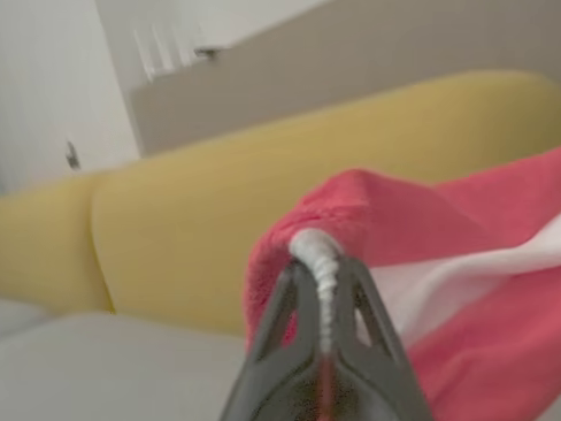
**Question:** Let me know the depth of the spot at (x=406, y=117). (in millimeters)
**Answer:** 699 mm

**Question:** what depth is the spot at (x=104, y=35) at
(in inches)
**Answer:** 69 in

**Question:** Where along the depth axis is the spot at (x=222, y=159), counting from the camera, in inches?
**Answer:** 40 in

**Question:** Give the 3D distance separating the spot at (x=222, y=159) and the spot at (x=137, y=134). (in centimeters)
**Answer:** 85 cm

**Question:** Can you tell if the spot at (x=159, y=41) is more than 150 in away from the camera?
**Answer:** No

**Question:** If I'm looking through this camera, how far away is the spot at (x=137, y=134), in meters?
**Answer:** 1.79 m

